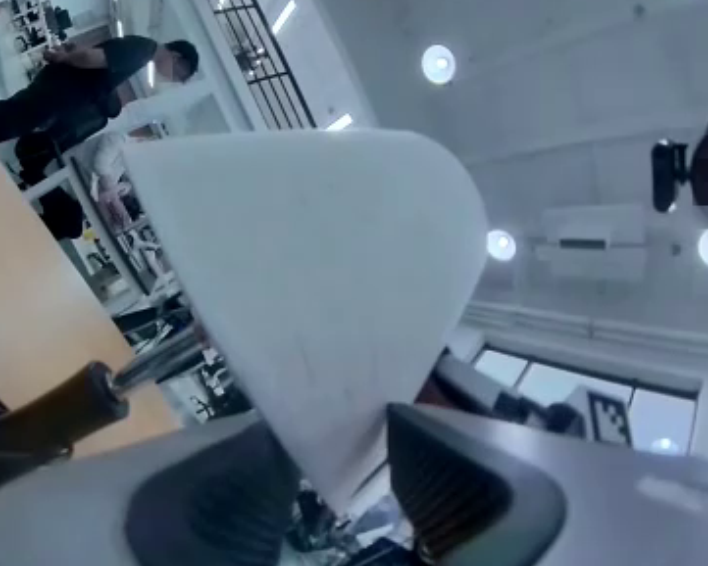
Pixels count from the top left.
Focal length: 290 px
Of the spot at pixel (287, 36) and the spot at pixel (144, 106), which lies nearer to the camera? spot at pixel (144, 106)
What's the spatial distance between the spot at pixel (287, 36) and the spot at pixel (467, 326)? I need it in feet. 21.8
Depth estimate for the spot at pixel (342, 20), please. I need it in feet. 13.0
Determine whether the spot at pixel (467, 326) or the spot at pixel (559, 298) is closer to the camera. spot at pixel (559, 298)
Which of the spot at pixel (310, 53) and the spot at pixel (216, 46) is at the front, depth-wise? spot at pixel (216, 46)
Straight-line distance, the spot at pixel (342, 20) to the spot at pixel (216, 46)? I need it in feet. 8.5
